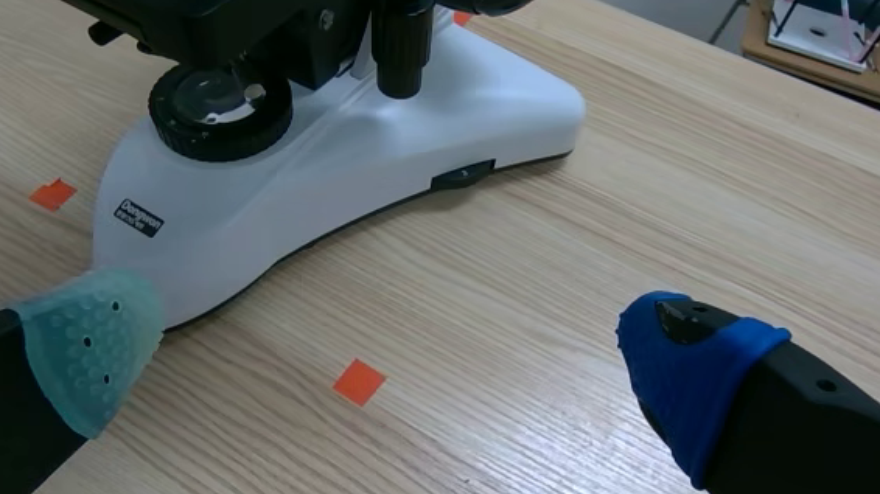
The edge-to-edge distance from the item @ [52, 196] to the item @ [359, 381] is 20 cm.
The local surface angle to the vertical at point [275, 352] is 90 degrees.
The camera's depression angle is 52 degrees.
